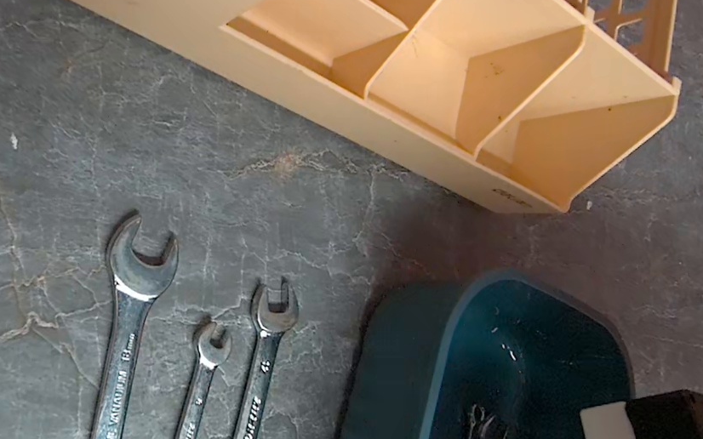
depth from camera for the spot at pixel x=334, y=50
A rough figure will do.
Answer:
0.30 meters
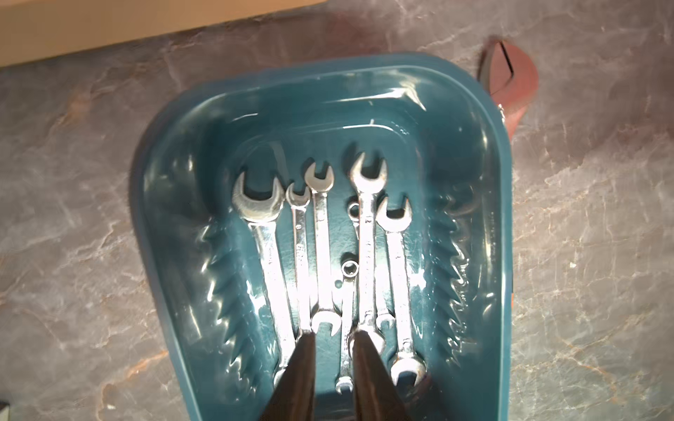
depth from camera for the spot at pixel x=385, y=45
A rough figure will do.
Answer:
0.15 meters
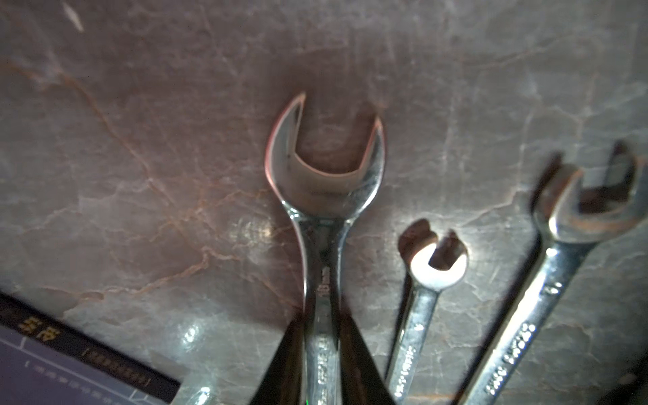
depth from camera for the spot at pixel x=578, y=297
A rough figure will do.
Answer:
0.08 meters
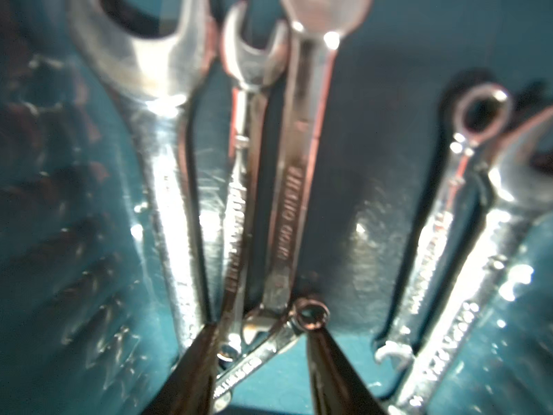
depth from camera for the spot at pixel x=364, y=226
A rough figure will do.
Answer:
0.08 meters
